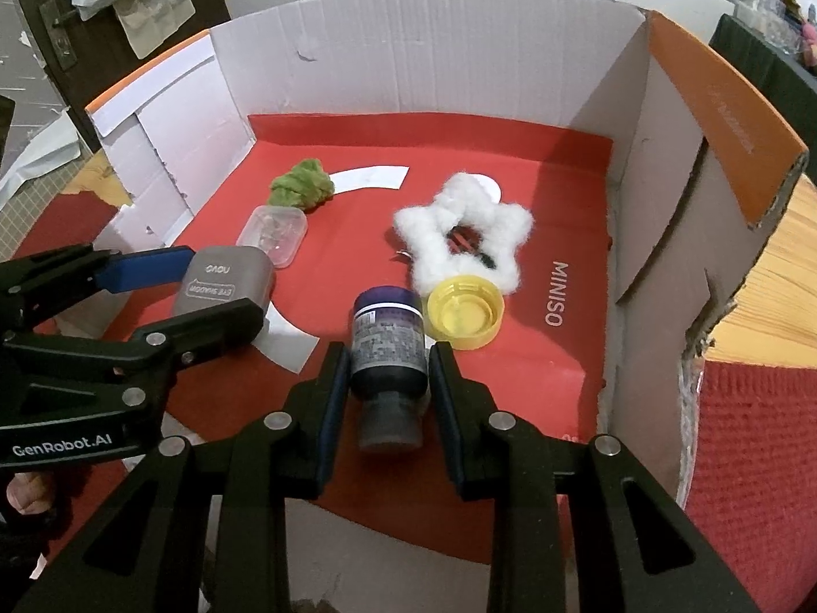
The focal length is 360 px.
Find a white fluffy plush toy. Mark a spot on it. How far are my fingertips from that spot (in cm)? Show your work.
Where the fingertips would meet: pixel (389, 359), depth ≈ 12.9 cm
White fluffy plush toy: pixel (502, 226), depth ≈ 15.6 cm
Ahead = object depth − fingertip depth = 15.6 − 12.9 = 2.7 cm
Right of the fingertips ≈ 5.2 cm
Down from the fingertips ≈ -5.3 cm
Distance = √(ahead² + right² + down²) = √(2.7² + 5.2² + (-5.3)²) = 7.9 cm
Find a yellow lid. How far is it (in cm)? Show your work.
Pixel: (467, 304)
Opposite edges: (462, 349), (466, 275)
Size in the image = √((466 − 462)² + (349 − 275)²) = 74 px
True size ≈ 3.0 cm
Depth = focal length × true size ÷ size in the image = 360 × 3.0 ÷ 74 = 14.6 cm
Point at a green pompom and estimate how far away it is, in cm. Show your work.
Pixel: (307, 185)
Opposite edges: (273, 205), (326, 173)
Size in the image = √((326 − 273)² + (205 − 173)²) = 62 px
True size ≈ 3.5 cm
Depth = focal length × true size ÷ size in the image = 360 × 3.5 ÷ 62 = 20.3 cm
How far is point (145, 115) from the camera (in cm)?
17.0
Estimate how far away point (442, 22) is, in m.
0.155
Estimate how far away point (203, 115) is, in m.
0.217
